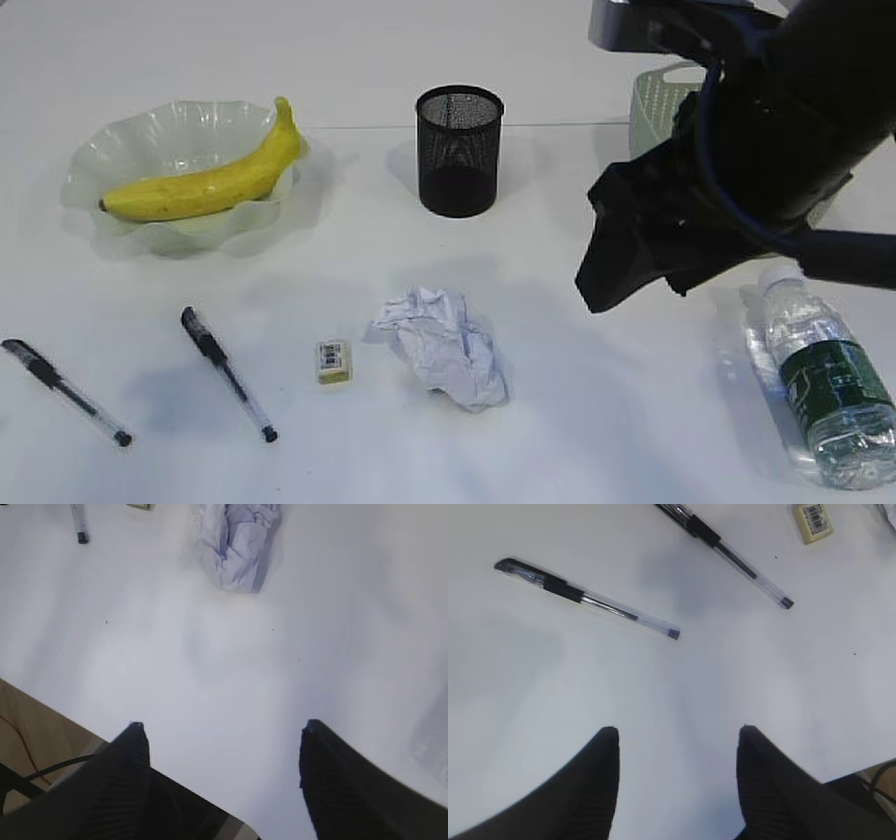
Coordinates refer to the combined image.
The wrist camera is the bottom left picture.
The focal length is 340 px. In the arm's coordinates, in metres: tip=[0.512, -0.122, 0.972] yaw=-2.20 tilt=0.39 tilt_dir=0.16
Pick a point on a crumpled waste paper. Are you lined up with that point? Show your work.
Crumpled waste paper: at (237, 540)
Spot straight below the gripper: (277, 657)
Error right in the picture ~ -0.030 m
Error up in the picture ~ 0.093 m
Picture right, in the arm's axes = (cos(yaw), sin(yaw)) = (cos(-2.20), sin(-2.20)) = (-0.589, -0.808)
Picture up, in the arm's axes = (-sin(yaw), cos(yaw)) = (0.808, -0.589)
Move = error right * picture right + error up * picture up = -0.030 * (-0.589, -0.808) + 0.093 * (0.808, -0.589) = (0.093, -0.031) m
Target = tip + move = (0.512, -0.122) + (0.093, -0.031) = (0.605, -0.153) m
Length of the move = sqrt(0.093**2 + (-0.031)**2) = 0.098 m
Lined up (within 0.02 m)? 0.098 >= 0.02, so no
